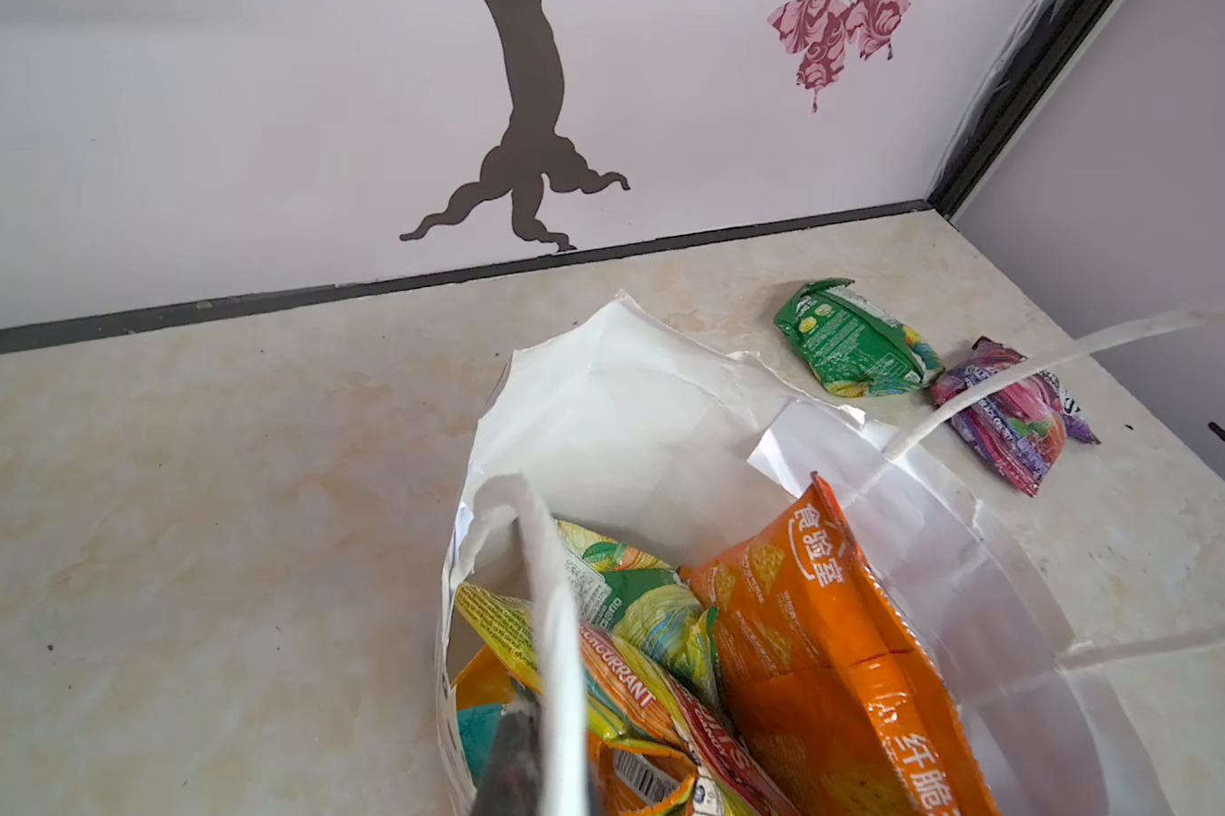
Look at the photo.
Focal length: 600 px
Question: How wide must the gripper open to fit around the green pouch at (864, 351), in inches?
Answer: 3.6 in

